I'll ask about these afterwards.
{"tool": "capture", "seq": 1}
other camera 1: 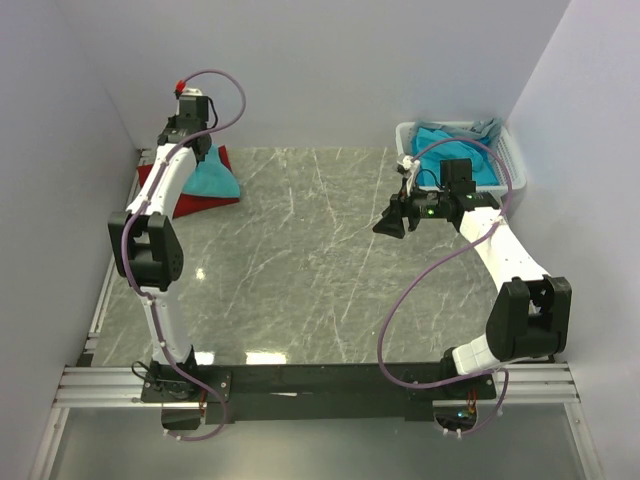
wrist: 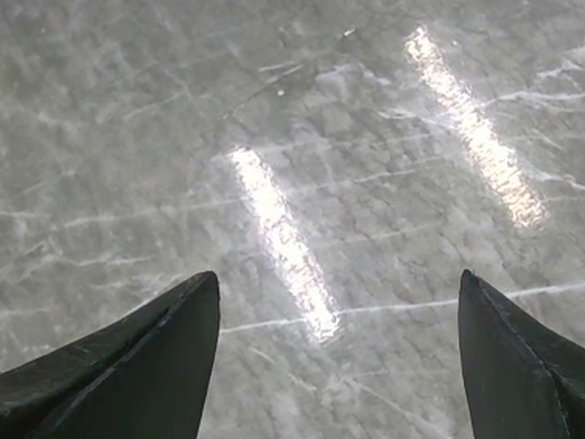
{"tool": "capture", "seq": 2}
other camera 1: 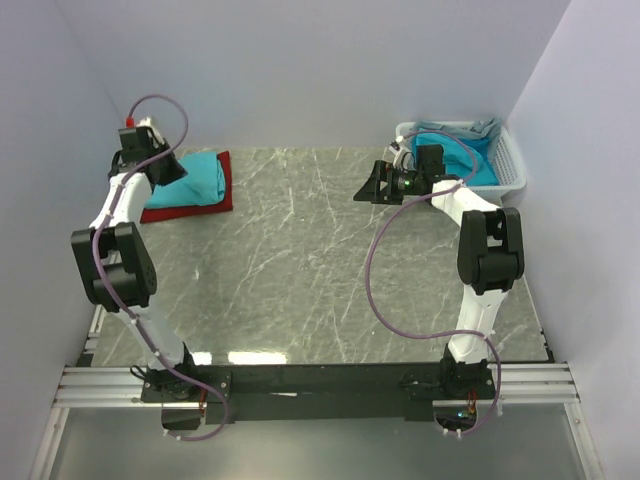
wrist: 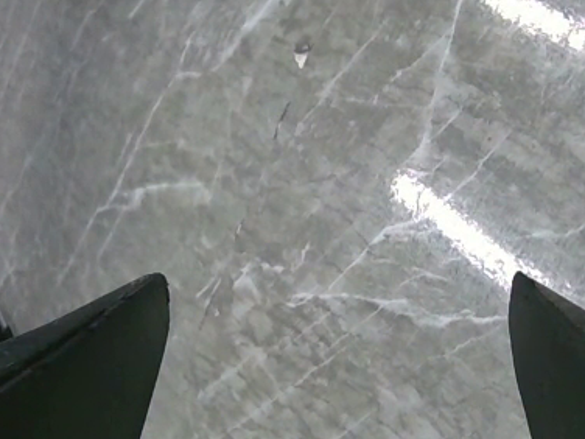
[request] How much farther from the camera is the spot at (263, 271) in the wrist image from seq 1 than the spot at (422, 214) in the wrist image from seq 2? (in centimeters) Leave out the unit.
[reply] 10.3
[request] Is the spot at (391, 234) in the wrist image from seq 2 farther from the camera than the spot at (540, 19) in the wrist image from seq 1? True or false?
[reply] false
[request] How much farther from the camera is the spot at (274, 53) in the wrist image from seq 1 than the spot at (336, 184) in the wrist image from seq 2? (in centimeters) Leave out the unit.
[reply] 9.1
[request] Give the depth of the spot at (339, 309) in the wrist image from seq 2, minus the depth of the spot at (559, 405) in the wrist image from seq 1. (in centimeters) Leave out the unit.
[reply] 22.3
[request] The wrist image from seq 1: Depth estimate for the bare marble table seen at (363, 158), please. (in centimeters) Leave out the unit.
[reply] 35.0
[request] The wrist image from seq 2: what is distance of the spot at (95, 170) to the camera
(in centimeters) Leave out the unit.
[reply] 50.1
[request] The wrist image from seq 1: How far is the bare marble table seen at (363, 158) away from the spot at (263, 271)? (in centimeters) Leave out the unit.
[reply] 8.8
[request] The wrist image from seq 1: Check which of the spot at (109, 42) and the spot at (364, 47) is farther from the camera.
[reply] spot at (109, 42)
